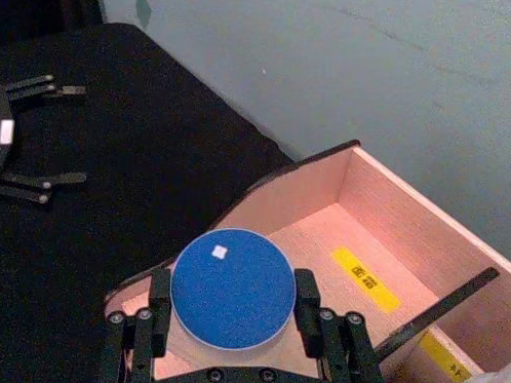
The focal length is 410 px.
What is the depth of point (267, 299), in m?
0.15
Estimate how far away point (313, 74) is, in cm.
40.4
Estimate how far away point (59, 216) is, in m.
0.41
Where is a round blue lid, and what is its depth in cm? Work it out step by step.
Position in the image: (233, 290)
Endpoints: (171, 289), (295, 289)
Span in the image = 295 - 171 = 124 px
Physical span ~ 4.6 cm
Distance = focal length * physical span / span in the image = 410 * 4.6 / 124 = 15.2 cm
